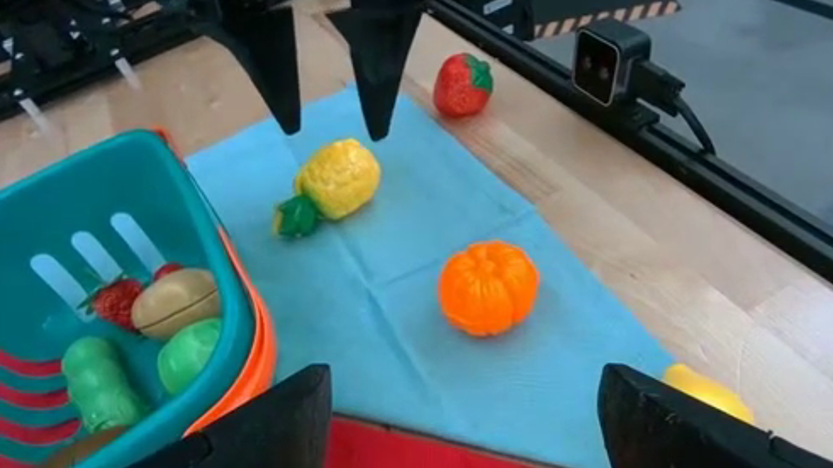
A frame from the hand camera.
Trimming the picture from its left side, which would disappear sooner: the round green toy fruit seen at (185, 351) or the produce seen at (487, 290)?
A) the round green toy fruit B) the produce
A) the round green toy fruit
Turn this picture upside down. Is the produce then on the right or left of the round green toy fruit seen at (185, 351)?
A) left B) right
A) left
Scanning this photo from top to bottom, which of the strawberry seen at (465, 80) or the produce do you reach last?
A) the produce B) the strawberry
A) the produce
For a time-of-flight sensor at the lens, would the produce or the strawberry seen at (465, 80) return its echo later? Select the strawberry seen at (465, 80) or the produce.
A) the strawberry B) the produce
A) the strawberry
In a depth visualization where nearer surfaces are drawn brighter, which would appear brighter, the strawberry seen at (465, 80) or the produce?
A) the produce B) the strawberry
A) the produce
Turn the image upside down: which of the strawberry seen at (465, 80) or the produce would now appear lower?
A) the strawberry B) the produce
A) the strawberry
